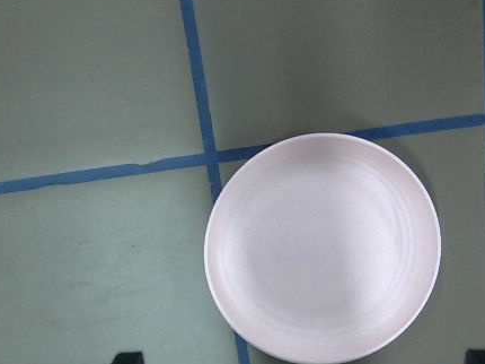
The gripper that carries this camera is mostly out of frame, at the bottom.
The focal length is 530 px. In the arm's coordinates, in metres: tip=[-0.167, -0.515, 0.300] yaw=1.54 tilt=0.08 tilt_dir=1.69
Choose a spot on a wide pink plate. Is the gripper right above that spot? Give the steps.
Wide pink plate: pixel (323, 249)
Going straight down, the gripper lands at: (260, 213)
Gap right in the image ≈ 0.053 m
Gap up in the image ≈ -0.032 m
Image right, in the arm's axes = (cos(yaw), sin(yaw)) = (cos(1.54), sin(1.54)) = (0.031, 1.000)
Image up, in the arm's axes = (-sin(yaw), cos(yaw)) = (-1.000, 0.031)
Move = gap right × image right + gap up × image up = 0.053 × (0.031, 1.000) + (-0.032) × (-1.000, 0.031) = (0.034, 0.052) m
Goal = tip + move = (-0.167, -0.515) + (0.034, 0.052) = (-0.133, -0.463) m
Distance to move = √(0.034² + 0.052²) = 0.062 m
Lined up (within 0.02 m)? 0.062 ≥ 0.02, so no
